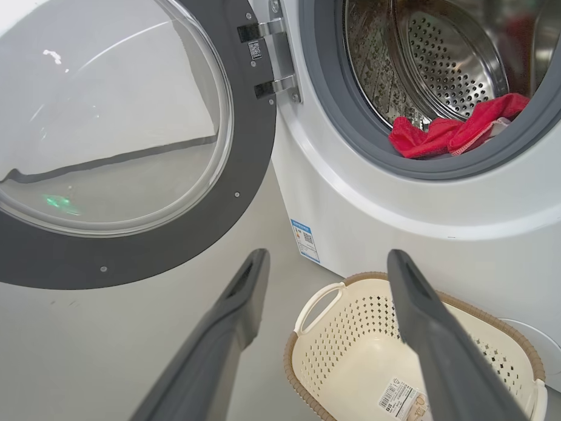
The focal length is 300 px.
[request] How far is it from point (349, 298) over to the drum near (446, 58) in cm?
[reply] 49.3 cm.
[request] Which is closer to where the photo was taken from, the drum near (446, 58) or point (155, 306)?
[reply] The drum near (446, 58).
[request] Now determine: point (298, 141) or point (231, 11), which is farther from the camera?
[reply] Point (298, 141).
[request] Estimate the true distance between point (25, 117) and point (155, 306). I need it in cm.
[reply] 50.5 cm.
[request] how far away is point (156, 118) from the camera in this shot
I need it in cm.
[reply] 39.5 cm.
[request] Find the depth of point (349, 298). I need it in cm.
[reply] 46.4 cm.
